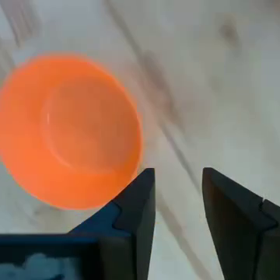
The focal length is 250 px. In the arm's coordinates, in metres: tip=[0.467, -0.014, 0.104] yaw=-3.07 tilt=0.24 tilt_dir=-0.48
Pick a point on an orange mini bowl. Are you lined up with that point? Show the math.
Orange mini bowl: pixel (67, 128)
Spot straight below the gripper: (199, 130)
Gap right in the picture ~ -0.120 m
Gap up in the picture ~ -0.002 m
Picture right, in the arm's axes = (cos(yaw), sin(yaw)) = (cos(-3.07), sin(-3.07)) = (-0.997, -0.072)
Picture up, in the arm's axes = (-sin(yaw), cos(yaw)) = (0.072, -0.997)
Move = gap right * picture right + gap up * picture up = -0.120 * (-0.997, -0.072) + (-0.002) * (0.072, -0.997) = (0.119, 0.011) m
New position = tip + move = (0.467, -0.014) + (0.119, 0.011) = (0.586, -0.003) m
Distance to move = sqrt(0.119**2 + 0.011**2) = 0.120 m
Lined up (within 0.02 m)? 0.120 >= 0.02, so no
